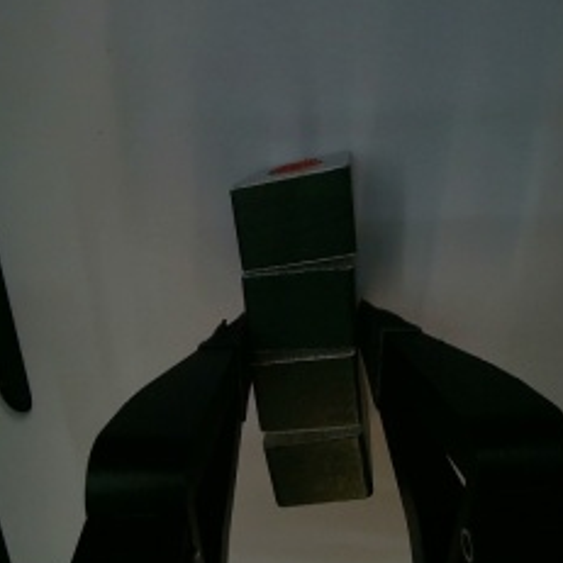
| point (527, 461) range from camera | 70 millimeters |
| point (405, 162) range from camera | 134 millimeters |
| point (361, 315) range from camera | 136 millimeters |
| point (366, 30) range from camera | 128 millimeters |
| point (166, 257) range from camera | 160 millimeters |
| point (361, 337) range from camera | 136 millimeters |
